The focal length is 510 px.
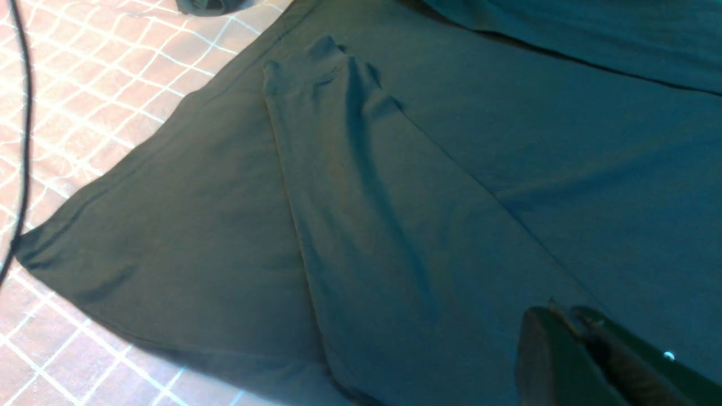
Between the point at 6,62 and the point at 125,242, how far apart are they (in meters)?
0.409

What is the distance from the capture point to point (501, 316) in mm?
362

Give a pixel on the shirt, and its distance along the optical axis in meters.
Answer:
(507, 140), 0.458 meters

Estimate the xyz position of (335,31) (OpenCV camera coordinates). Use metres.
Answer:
(-0.041, -0.212, 0.599)

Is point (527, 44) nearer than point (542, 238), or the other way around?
point (542, 238)

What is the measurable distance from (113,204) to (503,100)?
0.383 metres

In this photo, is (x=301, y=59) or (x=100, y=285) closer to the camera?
(x=100, y=285)

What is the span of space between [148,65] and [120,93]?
2.03 inches

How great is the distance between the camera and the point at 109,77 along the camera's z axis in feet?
2.015

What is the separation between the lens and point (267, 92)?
1.796 feet

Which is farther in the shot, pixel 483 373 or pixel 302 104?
pixel 302 104

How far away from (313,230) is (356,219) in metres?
0.038

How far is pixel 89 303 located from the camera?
422 mm

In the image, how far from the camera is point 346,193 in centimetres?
45.0

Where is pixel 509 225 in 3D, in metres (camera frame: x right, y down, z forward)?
(0.109, 0.010, 0.405)

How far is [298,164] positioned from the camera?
48.0 cm

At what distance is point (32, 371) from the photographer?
0.394 m

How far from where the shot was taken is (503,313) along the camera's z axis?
363 mm
